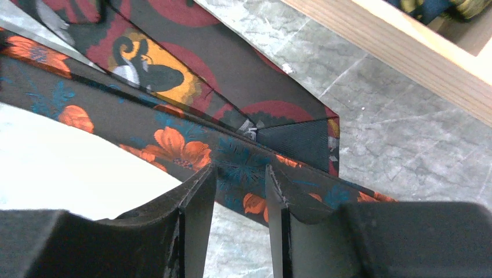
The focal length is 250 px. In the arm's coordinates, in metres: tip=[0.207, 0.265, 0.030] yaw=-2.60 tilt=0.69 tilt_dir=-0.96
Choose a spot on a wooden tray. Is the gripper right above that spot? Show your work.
Wooden tray: at (440, 52)
Going straight down, the gripper lands at: (242, 163)
Error right in the image ≈ 0.090 m
Error up in the image ≈ 0.062 m
Image right, in the arm's axes = (cos(yaw), sin(yaw)) = (cos(-2.60), sin(-2.60)) = (-0.857, -0.516)
Image up, in the arm's axes = (-sin(yaw), cos(yaw)) = (0.516, -0.857)
Move = error right * image right + error up * image up = 0.090 * (-0.857, -0.516) + 0.062 * (0.516, -0.857) = (-0.045, -0.100) m
Target = tip + move = (0.207, 0.265) + (-0.045, -0.100) = (0.162, 0.165) m
Length of the move = sqrt((-0.045)^2 + (-0.100)^2) = 0.110 m
Lined up (within 0.02 m)? 0.110 >= 0.02, so no
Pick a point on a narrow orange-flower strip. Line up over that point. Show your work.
Narrow orange-flower strip: at (26, 50)
Going straight down, the gripper lands at: (242, 163)
Error right in the image ≈ -0.136 m
Error up in the image ≈ 0.071 m
Image right, in the arm's axes = (cos(yaw), sin(yaw)) = (cos(-2.60), sin(-2.60)) = (-0.857, -0.516)
Image up, in the arm's axes = (-sin(yaw), cos(yaw)) = (0.516, -0.857)
Move = error right * image right + error up * image up = -0.136 * (-0.857, -0.516) + 0.071 * (0.516, -0.857) = (0.153, 0.009) m
Target = tip + move = (0.207, 0.265) + (0.153, 0.009) = (0.360, 0.274) m
Length of the move = sqrt(0.153^2 + 0.009^2) = 0.153 m
Lined up before the move (within 0.02 m)? 0.153 >= 0.02, so no
